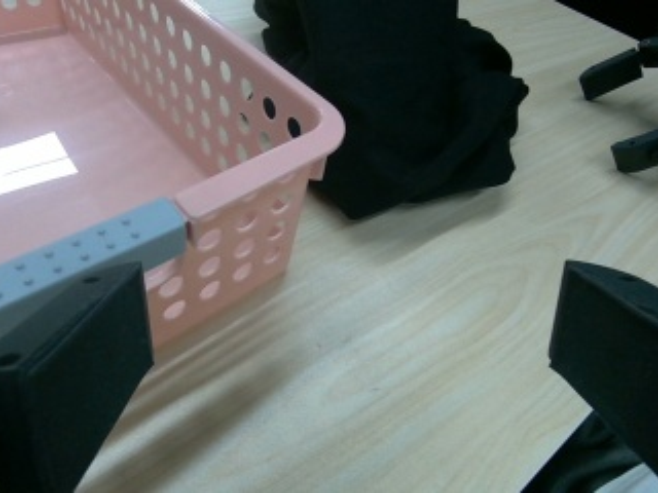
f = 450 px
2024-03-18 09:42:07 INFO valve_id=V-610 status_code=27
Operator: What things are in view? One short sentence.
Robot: A pink plastic basket with a grey handle, black cloth, a light wooden table and black gripper fingers are in view.
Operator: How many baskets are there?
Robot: One basket
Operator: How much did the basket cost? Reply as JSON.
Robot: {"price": null, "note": "can't tell from the photo"}
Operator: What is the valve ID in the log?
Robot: V-610
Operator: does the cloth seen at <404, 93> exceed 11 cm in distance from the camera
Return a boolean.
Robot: True
